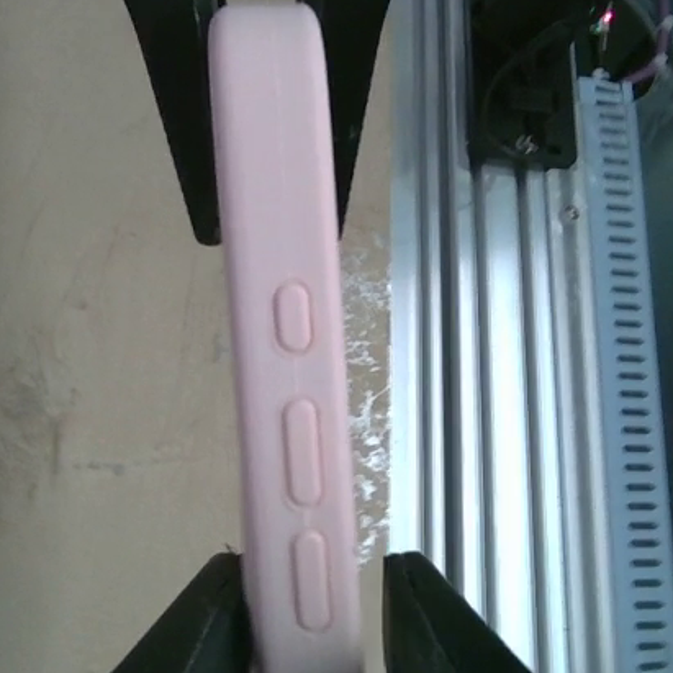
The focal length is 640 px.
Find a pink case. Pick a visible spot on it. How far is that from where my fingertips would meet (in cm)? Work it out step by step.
Where the fingertips would meet: pixel (318, 587), depth: about 9.5 cm
Pink case: pixel (269, 92), depth: about 6.7 cm
Forward = object depth - fingertip depth = 6.7 - 9.5 = -2.8 cm
Right of the fingertips: about -0.6 cm
Down from the fingertips: about -6.2 cm
Straight-line distance = sqrt(forward^2 + right^2 + down^2) = sqrt((-2.8)^2 + (-0.6)^2 + (-6.2)^2) = 6.8 cm
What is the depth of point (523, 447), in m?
0.371
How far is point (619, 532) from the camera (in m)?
0.368
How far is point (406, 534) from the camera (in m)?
0.350
